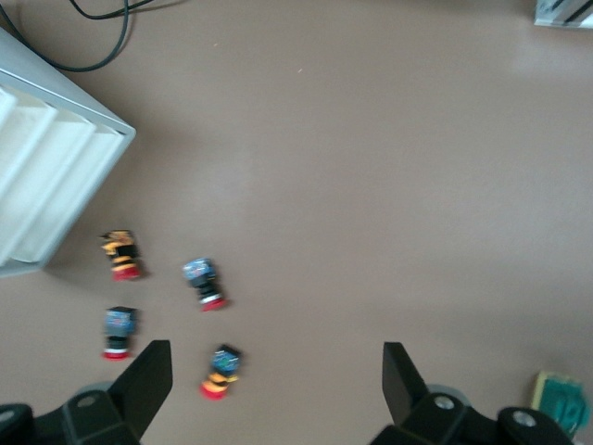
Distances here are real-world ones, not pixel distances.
> Kindly provide the distance between the spot at pixel (306, 75) and the spot at pixel (123, 40).
0.299 meters
> Camera distance of the spot at pixel (235, 152)?
0.551 meters
> What depth does the camera see the spot at pixel (359, 349) at?
0.537 meters
> I'm checking: the spot at pixel (306, 75) further than 0.2 meters from the camera? Yes or no?
yes
> How far is the spot at pixel (405, 240) located from the spot at pixel (359, 349)?
0.176 meters
> Which is further into the scene, the spot at pixel (536, 73) or the spot at pixel (63, 242)?
the spot at pixel (63, 242)
> The spot at pixel (123, 40) is how far from the camera?
0.566 meters
> How far off is the spot at pixel (405, 240) from whoever took this picture?
0.527 meters
